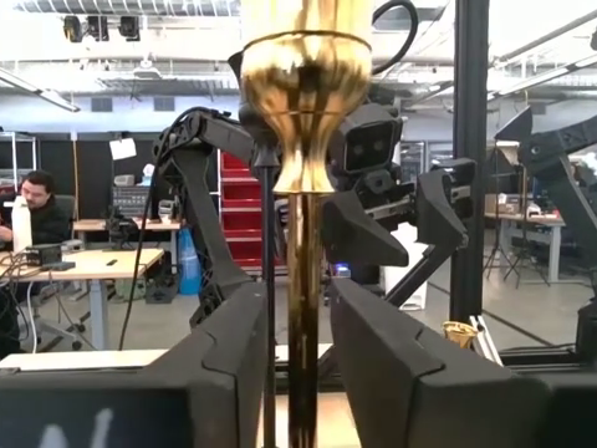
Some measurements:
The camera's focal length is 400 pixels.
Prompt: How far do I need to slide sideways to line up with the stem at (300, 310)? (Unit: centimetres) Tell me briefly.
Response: Something like 0.3 centimetres to the left.

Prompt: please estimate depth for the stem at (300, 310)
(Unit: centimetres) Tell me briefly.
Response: About 7.9 centimetres.

